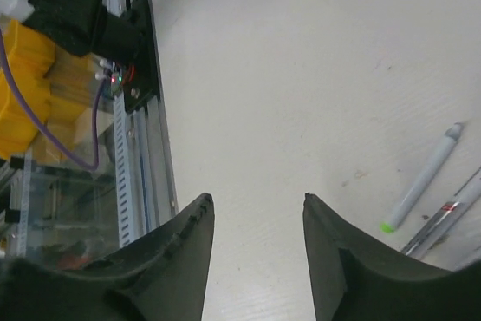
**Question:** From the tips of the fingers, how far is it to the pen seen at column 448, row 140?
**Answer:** About 13.6 centimetres straight-line.

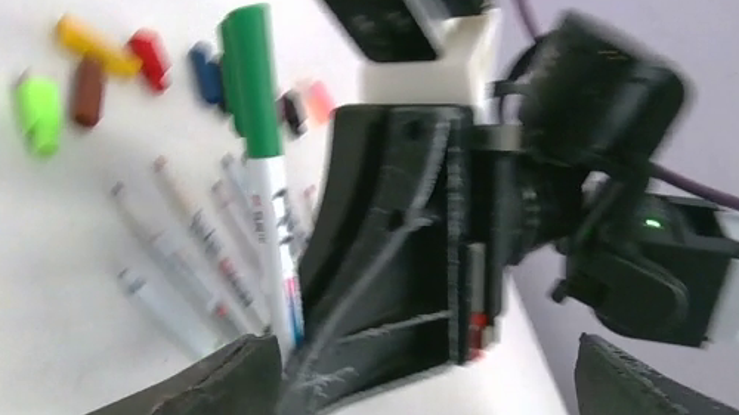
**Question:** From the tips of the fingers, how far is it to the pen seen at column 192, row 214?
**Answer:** About 22.4 centimetres straight-line.

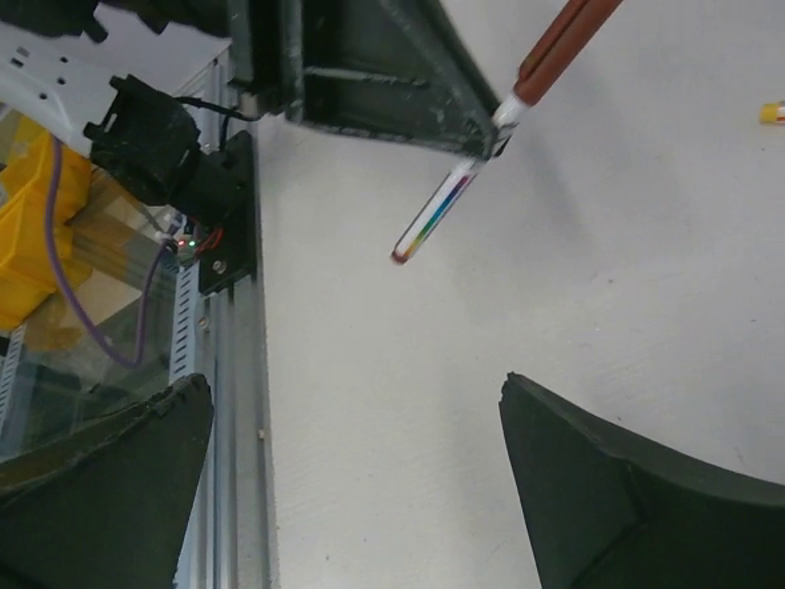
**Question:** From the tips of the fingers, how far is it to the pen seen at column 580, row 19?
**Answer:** About 13.5 centimetres straight-line.

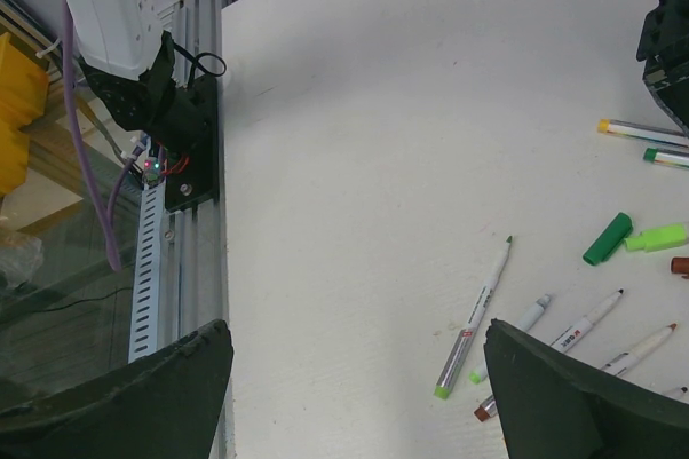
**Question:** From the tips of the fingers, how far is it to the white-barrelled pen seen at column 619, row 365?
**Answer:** About 21.6 centimetres straight-line.

